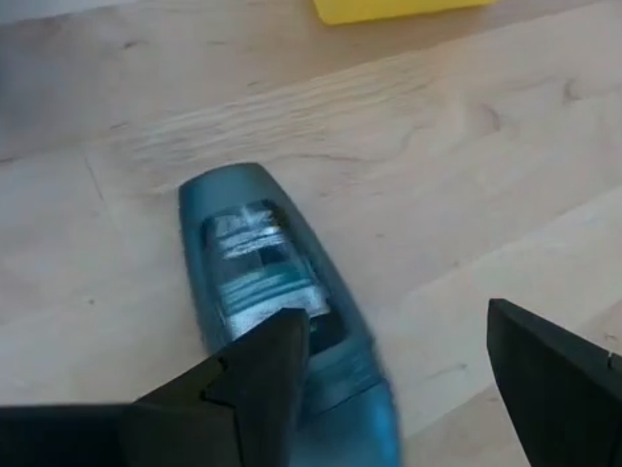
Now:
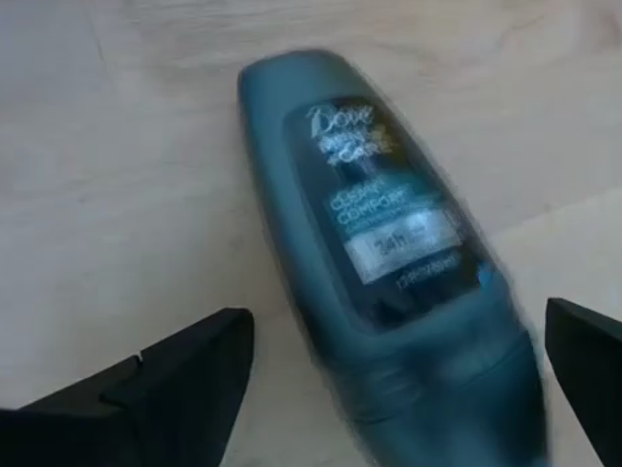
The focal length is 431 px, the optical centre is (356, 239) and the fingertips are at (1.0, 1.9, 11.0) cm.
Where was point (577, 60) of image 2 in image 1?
[468, 146]
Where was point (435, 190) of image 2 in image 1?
[314, 271]
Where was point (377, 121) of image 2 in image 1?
[275, 219]
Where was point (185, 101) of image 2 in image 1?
[155, 218]
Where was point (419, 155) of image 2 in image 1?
[314, 243]
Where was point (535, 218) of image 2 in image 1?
[447, 273]
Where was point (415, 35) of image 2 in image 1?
[337, 145]
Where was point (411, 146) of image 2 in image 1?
[307, 237]
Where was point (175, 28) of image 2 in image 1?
[149, 164]
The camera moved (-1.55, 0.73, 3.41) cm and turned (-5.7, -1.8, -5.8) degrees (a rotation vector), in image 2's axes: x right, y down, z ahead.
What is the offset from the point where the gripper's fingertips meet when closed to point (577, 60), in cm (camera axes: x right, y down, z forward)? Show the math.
In image 1: (468, 146)
Lens distortion: small
With the camera's turn undone = (468, 146) rotated by (5.7, 1.8, 5.8) degrees = (497, 112)
Parallax in x = 497 - 577 = -80 px
Pixels from centre = 497 - 356 = 141 px
Depth = (focal length * move right - pixels from centre * move ahead) / parallax = (431 * (-1.55) - 141 * 3.41) / (-80) = (-668.05 - 480.81) / (-80) = -1148.86 / (-80) = 14.4 cm
Right of the camera ≈ 7.5 cm
Down from the camera ≈ -6.1 cm
Offset = (right, down, depth) - fingertips = (7.5, -6.1, 14.4) - (1.0, 1.9, 11.0) = (6.5, -8.0, 3.4) cm
Would the fingertips close on that exact spot? no
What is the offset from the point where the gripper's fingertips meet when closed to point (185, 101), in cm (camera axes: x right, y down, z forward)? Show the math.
In image 1: (155, 218)
Lens distortion: small
With the camera's turn undone = (155, 218) rotated by (5.7, 1.8, 5.8) degrees = (174, 156)
Parallax in y = 156 - 101 = 55 px
Pixels from centre = 156 - 239 = -83 px
Depth = (focal length * move down - pixels from centre * move ahead) / parallax = (431 * 0.73 - (-83) * 3.41) / 55 = (314.63 - (-283.03)) / 55 = 597.66 / 55 = 10.9 cm
Right of the camera = (x - centre x) * depth / focal length = (185 - 356) * 10.9 / 431 = -4.3 cm
Down from the camera = (y - centre y) * depth / focal length = (101 - 239) * 10.9 / 431 = -3.5 cm
Offset = (right, down, depth) - fingertips = (-4.3, -3.5, 10.9) - (1.0, 1.9, 11.0) = (-5.3, -5.4, -0.1) cm
Would the fingertips close on that exact spot? no
